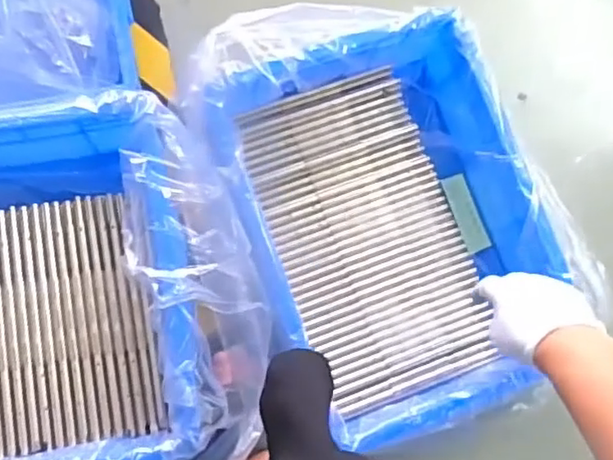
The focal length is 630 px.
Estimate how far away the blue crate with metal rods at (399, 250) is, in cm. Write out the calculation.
Opposite edges: (302, 5), (469, 420)
True span ≈ 49.8 cm
Apparent span = sqrt((469 - 302)^2 + (420 - 5)^2) = 447 px
Depth = focal length * true span / apparent span = 630 * 49.8 / 447 = 70.2 cm
